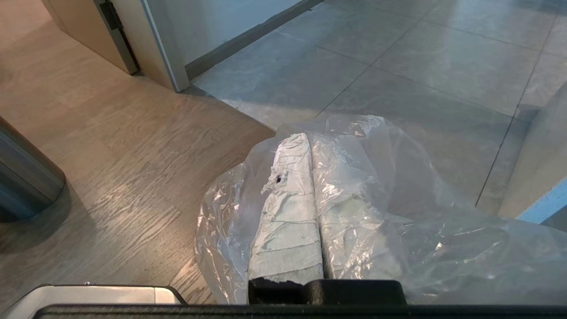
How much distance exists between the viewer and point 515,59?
1391 millimetres

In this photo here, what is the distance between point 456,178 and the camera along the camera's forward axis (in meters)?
0.94

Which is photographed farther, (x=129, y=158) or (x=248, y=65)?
(x=248, y=65)

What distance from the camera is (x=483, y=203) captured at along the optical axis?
0.88 metres

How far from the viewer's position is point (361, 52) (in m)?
1.45

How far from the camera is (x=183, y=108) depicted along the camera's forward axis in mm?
1194

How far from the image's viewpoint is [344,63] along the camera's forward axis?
1384 millimetres

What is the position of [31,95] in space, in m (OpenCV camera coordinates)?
(-1.138, -0.302, 1.274)

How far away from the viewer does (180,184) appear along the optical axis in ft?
3.12

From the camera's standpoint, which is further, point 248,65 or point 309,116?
point 248,65

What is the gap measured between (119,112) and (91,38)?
1.742 ft

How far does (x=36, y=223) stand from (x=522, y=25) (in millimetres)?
2474

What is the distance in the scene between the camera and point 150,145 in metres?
1.06

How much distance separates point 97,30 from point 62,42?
0.52m

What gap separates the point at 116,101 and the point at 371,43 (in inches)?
50.75

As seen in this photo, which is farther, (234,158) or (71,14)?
(71,14)

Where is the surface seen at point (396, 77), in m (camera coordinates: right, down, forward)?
(0.521, -0.393, 1.305)

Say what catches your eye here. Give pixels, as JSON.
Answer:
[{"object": "trash bag", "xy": [381, 208]}]
